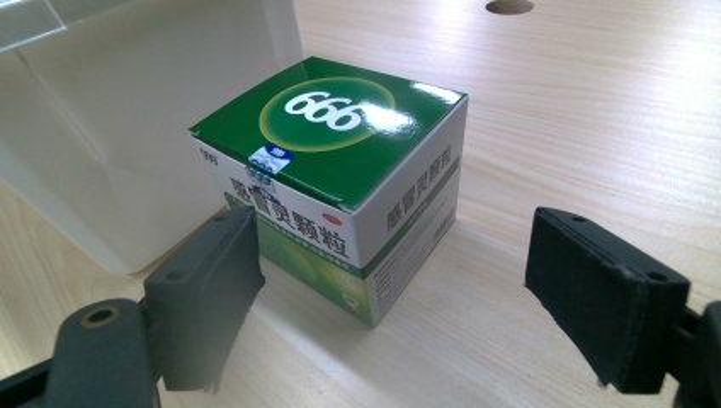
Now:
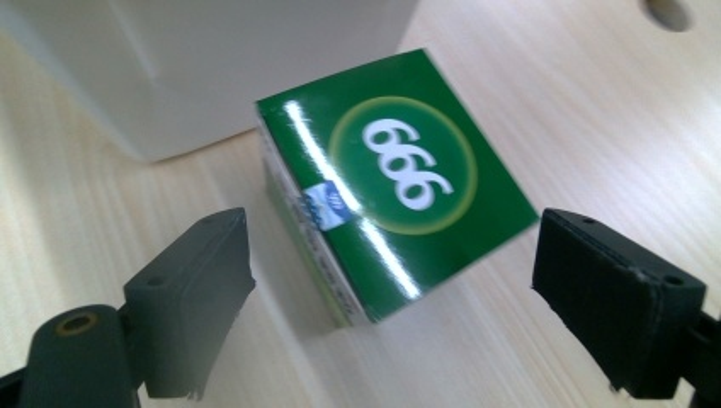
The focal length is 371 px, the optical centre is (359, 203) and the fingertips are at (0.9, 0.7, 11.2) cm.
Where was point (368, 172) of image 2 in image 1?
[298, 126]
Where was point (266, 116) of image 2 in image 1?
[200, 133]
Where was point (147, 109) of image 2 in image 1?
[109, 199]
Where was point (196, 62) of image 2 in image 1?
[136, 135]
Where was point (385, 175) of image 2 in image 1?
[313, 122]
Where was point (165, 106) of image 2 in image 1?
[125, 192]
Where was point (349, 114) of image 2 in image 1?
[268, 105]
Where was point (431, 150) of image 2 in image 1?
[345, 95]
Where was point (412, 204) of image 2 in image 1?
[345, 127]
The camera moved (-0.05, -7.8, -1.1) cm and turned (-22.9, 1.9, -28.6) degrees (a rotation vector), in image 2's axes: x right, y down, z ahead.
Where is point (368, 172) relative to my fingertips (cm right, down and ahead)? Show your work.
Match in image 1: (298, 126)
Lens distortion: small
With the camera's turn undone = (298, 126) rotated by (22.9, -1.9, 28.6) degrees = (367, -77)
Disparity in y = -77 - 172 = -249 px
Pixels from centre = -77 - 203 = -280 px
Depth = (focal length * move down - pixels from centre * move ahead) / disparity = (371 * (-7.8) - (-280) * (-1.1)) / (-249) = (-2893.8 - 308) / (-249) = -3201.8 / (-249) = 12.9 cm
Right of the camera = (x - centre x) * depth / focal length = (368 - 359) * 12.9 / 371 = 0.3 cm
Down from the camera = (y - centre y) * depth / focal length = (172 - 203) * 12.9 / 371 = -1.1 cm
From the fingertips = (right, down, depth) - fingertips = (0.3, -1.1, 12.9) - (0.9, 0.7, 11.2) = (-0.6, -1.8, 1.7) cm
Between the fingers? no
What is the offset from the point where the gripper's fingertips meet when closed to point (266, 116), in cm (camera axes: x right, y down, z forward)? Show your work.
Match in image 1: (200, 133)
Lens distortion: small
With the camera's turn undone = (200, 133) rotated by (22.9, -1.9, 28.6) degrees = (256, -136)
Disparity in y = -136 - 116 = -252 px
Pixels from centre = -136 - 203 = -339 px
Depth = (focal length * move down - pixels from centre * move ahead) / disparity = (371 * (-7.8) - (-339) * (-1.1)) / (-252) = (-2893.8 - 372.9) / (-252) = -3266.7 / (-252) = 13.0 cm
Right of the camera = (x - centre x) * depth / focal length = (266 - 359) * 13.0 / 371 = -3.3 cm
Down from the camera = (y - centre y) * depth / focal length = (116 - 203) * 13.0 / 371 = -3.0 cm
From the fingertips = (right, down, depth) - fingertips = (-3.3, -3.0, 13.0) - (0.9, 0.7, 11.2) = (-4.2, -3.7, 1.8) cm
Between the fingers? no
